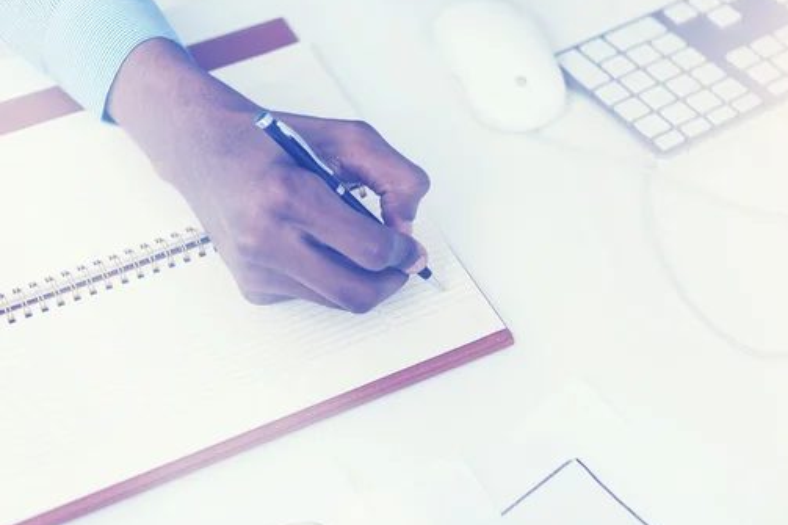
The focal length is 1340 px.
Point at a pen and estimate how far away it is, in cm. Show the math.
Location: (320, 170)
Edges: (259, 113), (442, 287)
Apparent span = sqrt((442 - 259)**2 + (287 - 113)**2) = 253 px
Physical span ~ 12.5 cm
Depth = focal length * physical span / apparent span = 1340 * 12.5 / 253 = 66.2 cm
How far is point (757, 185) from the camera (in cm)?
72.9
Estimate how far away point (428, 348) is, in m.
0.672
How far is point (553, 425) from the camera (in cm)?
64.6
